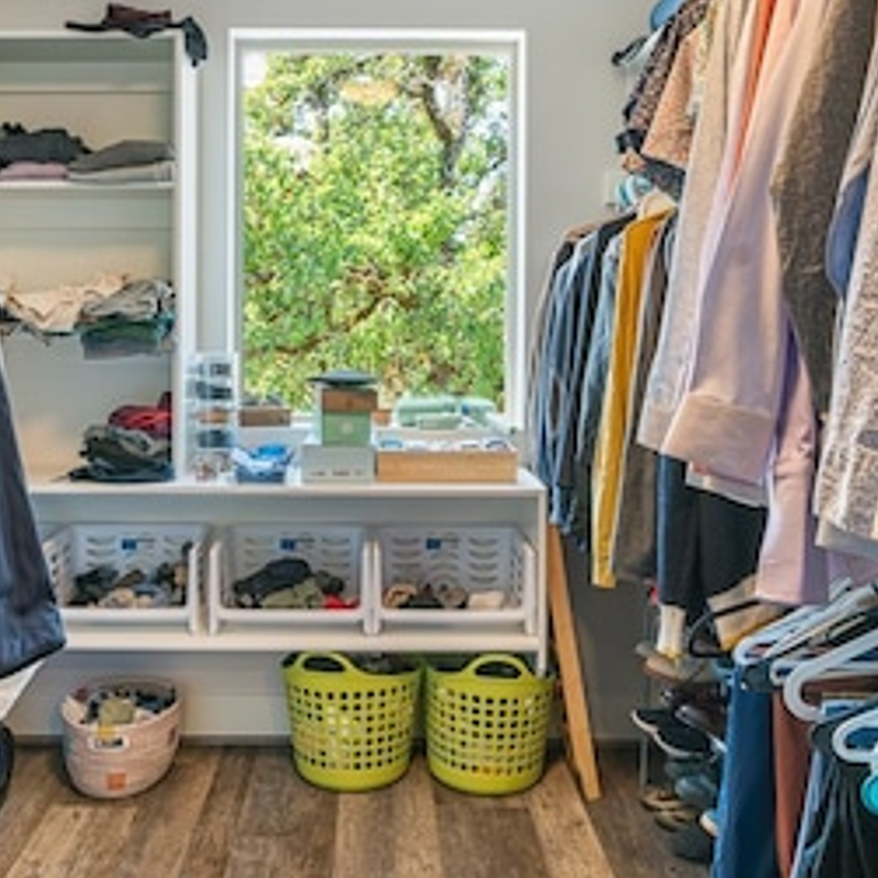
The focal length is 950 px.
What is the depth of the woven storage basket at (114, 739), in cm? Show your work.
Opposite edges: (61, 739), (180, 739)
Actual size ≈ 29.7 cm
Size in the image = 180 - 61 = 119 px
Distance from the camera = focal length * actual size / size in the image = 950 * 29.7 / 119 = 237.1 cm
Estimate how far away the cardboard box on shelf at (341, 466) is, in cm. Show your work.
Opposite edges: (298, 464), (375, 464)
Actual size ≈ 19.6 cm
Size in the image = 375 - 298 = 77 px
Distance from the camera = focal length * actual size / size in the image = 950 * 19.6 / 77 = 241.8 cm
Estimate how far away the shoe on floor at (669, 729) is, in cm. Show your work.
Opposite edges: (633, 711), (716, 752)
Actual size ≈ 21.4 cm
Size in the image = sqrt((716 - 633)^2 + (752 - 711)^2) = 93 px
Distance from the camera = focal length * actual size / size in the image = 950 * 21.4 / 93 = 218.6 cm
